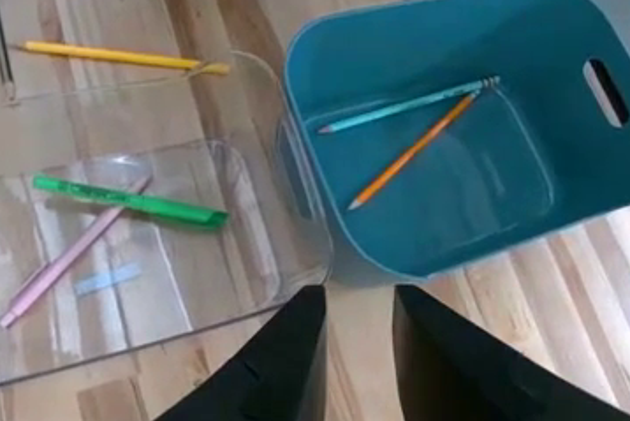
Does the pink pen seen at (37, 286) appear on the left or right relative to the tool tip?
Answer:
left
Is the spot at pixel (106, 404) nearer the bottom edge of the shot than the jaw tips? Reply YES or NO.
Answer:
YES
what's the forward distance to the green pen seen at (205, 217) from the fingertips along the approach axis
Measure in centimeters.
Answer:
30.8 cm
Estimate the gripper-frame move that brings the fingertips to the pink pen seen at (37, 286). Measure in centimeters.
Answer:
left: 20.2 cm / down: 13.1 cm / forward: 25.5 cm
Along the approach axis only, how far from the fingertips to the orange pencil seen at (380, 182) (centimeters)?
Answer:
36.5 cm
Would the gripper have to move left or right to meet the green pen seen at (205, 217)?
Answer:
left
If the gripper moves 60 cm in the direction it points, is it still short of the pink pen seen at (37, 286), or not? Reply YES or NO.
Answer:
NO
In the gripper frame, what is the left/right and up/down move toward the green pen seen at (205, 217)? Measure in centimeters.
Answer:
left: 9.2 cm / down: 10.1 cm
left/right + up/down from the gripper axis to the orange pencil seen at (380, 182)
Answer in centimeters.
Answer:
right: 4.7 cm / down: 9.1 cm
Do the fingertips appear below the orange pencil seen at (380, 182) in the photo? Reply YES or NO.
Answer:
YES
